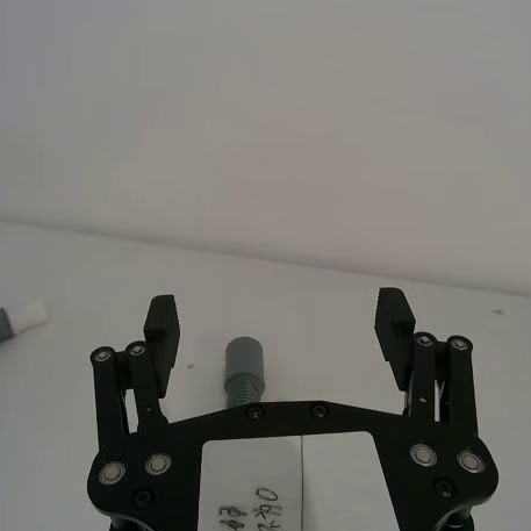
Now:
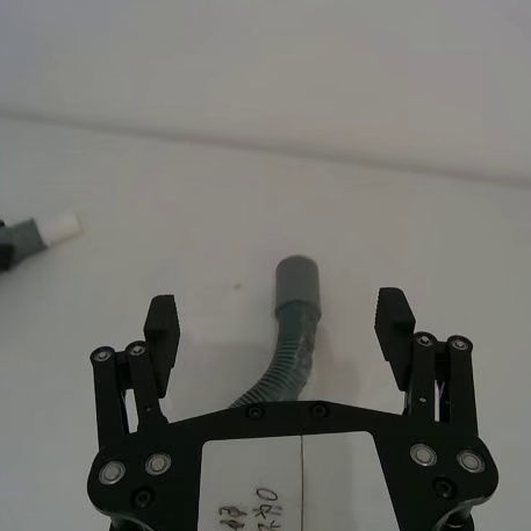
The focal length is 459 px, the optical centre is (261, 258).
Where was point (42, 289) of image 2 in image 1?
[6, 373]
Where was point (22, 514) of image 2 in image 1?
out of view
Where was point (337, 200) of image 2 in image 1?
[278, 294]
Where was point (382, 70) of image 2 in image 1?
[311, 189]
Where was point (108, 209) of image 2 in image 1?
[73, 302]
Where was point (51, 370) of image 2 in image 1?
[12, 446]
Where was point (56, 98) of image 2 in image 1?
[27, 206]
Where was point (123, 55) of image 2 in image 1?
[95, 172]
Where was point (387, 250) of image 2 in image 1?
[321, 335]
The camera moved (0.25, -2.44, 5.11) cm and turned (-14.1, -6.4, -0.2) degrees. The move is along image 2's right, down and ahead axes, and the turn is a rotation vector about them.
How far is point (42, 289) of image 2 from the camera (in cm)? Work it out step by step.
Same point in image 1: (6, 373)
Lens distortion: small
Without the rotation = (6, 373) rotated by (14.1, 6.4, 0.2) degrees = (76, 254)
Shift in y = 254 - 289 = -35 px
Pixels from centre = 254 - 258 = -4 px
Depth = (focal length * move down - pixels from centre * move ahead) / shift = (459 * (-2.44) - (-4) * 5.11) / (-35) = (-1119.96 - (-20.44)) / (-35) = -1099.52 / (-35) = 31.4 cm
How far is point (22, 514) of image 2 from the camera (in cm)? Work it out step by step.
Same point in image 1: out of view, so can't triangulate
Depth by eye ~ 22.3 cm
